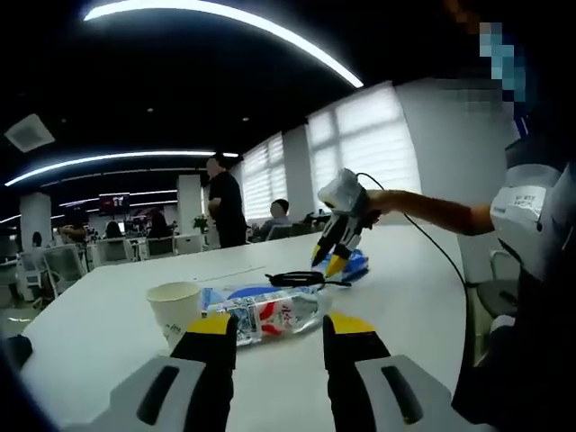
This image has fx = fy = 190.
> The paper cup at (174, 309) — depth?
I'd say 0.6 feet.
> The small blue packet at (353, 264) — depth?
I'd say 1.4 feet.
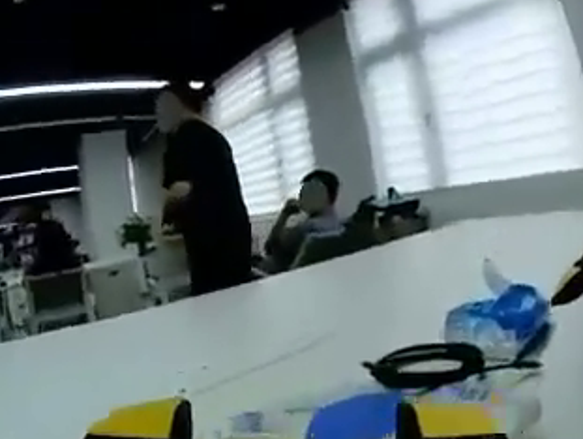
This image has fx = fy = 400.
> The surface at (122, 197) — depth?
I'd say 17.0 feet.
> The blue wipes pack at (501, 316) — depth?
I'd say 1.4 feet.
